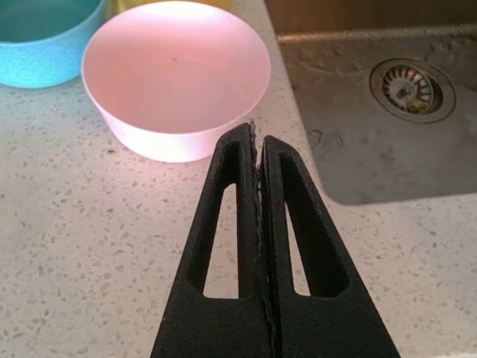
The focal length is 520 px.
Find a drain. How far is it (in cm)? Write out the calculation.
Location: (410, 87)
Opposite edges: (369, 82), (455, 98)
Apparent size = sqrt((455 - 369)**2 + (98 - 82)**2) = 87 px
Physical size ~ 12.1 cm
Distance from the camera = focal length * physical size / apparent size = 520 * 12.1 / 87 = 72.3 cm
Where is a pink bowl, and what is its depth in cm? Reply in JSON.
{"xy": [174, 63], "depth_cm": 37.8}
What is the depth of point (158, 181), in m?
0.337
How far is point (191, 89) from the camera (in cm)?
37.2
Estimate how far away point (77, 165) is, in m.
0.342
